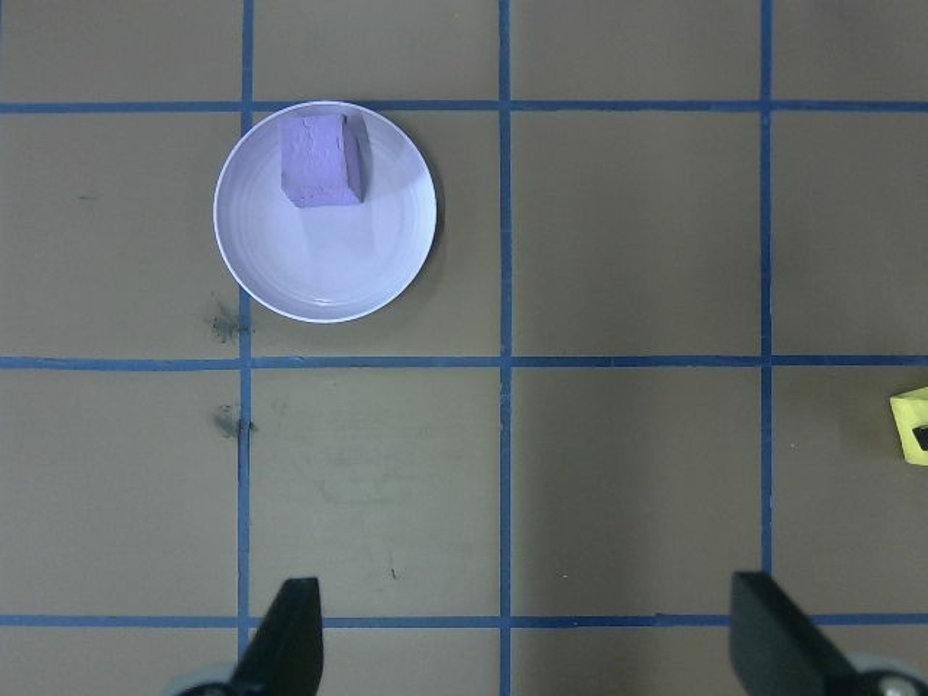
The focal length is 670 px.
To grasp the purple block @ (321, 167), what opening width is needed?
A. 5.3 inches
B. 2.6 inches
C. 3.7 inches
B
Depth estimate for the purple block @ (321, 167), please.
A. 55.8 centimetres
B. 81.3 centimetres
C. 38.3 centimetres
A
